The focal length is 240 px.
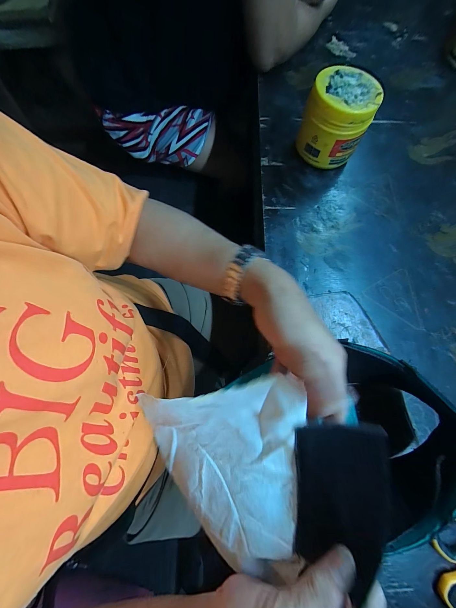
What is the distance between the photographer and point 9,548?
0.459 ft

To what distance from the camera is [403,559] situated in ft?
0.890

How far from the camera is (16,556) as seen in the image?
14.4cm

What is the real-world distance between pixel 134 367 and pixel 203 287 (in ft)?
0.376

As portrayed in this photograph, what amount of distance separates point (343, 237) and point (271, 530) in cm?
36.0

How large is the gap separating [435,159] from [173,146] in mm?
527

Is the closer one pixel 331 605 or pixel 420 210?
pixel 331 605

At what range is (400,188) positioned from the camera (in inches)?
15.13

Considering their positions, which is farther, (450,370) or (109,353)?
(450,370)

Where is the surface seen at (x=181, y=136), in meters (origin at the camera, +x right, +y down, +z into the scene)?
(-0.109, -0.391, 0.565)

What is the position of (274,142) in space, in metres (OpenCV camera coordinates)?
(0.079, -0.273, 0.410)

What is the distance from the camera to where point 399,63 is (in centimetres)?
43.9

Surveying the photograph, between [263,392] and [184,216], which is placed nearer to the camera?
[263,392]

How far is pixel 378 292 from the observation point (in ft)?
1.134

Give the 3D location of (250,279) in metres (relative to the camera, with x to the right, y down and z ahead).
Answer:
(0.020, -0.022, 0.217)

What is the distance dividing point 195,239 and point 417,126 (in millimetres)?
456

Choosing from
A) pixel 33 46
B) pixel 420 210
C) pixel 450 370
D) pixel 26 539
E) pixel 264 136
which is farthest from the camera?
pixel 33 46

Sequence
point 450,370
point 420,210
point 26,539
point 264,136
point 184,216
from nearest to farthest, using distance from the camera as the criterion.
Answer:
point 26,539, point 184,216, point 450,370, point 420,210, point 264,136

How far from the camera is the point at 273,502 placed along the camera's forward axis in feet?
0.666

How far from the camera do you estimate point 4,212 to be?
156 millimetres

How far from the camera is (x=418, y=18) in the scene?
0.450m

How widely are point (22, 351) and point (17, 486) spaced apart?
8.4 centimetres

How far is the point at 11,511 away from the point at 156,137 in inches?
27.03
